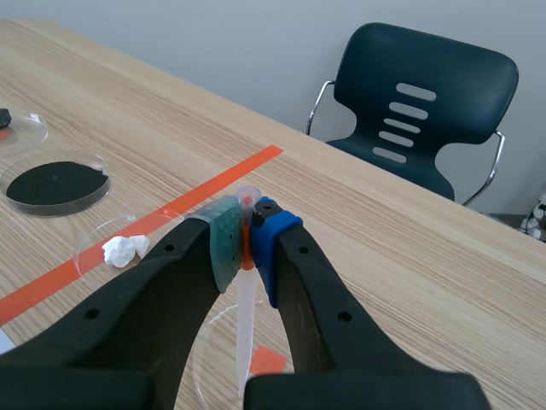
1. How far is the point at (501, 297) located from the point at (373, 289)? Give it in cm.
About 12.1cm.
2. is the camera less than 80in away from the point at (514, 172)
yes
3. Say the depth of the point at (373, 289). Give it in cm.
27.9cm.
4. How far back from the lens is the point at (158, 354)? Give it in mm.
Around 76mm.
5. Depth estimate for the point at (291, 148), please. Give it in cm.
Close to 44.0cm.
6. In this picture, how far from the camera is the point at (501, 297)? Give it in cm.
About 29.5cm from the camera.
